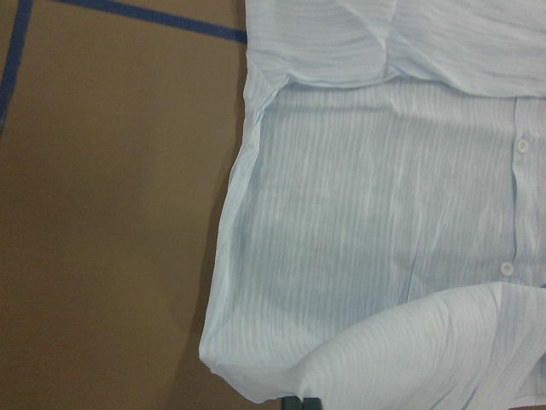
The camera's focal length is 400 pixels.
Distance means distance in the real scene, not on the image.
distance between the spot at x=52, y=300 and the spot at x=292, y=122: 21.7 cm
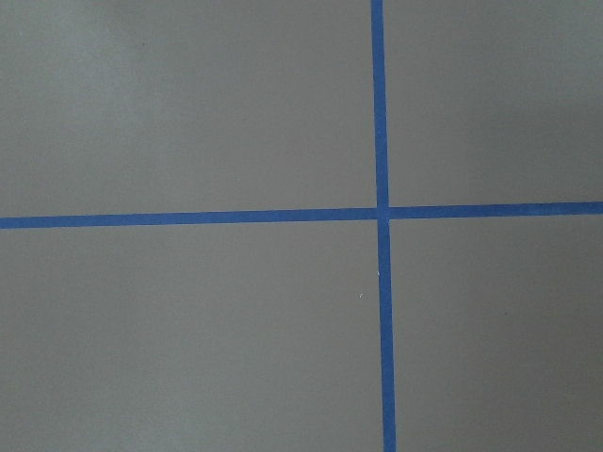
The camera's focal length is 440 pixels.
distance between the spot at x=298, y=359 and the spot at x=501, y=158: 23.2 cm
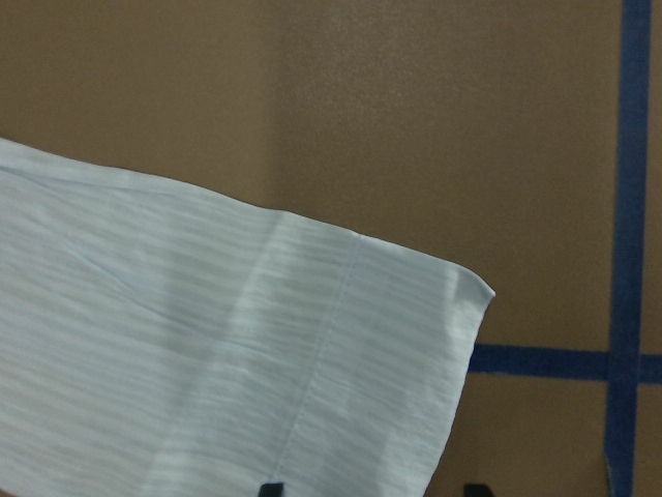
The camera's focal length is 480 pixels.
distance between the spot at x=434, y=463 and the spot at x=554, y=326: 6.1 cm
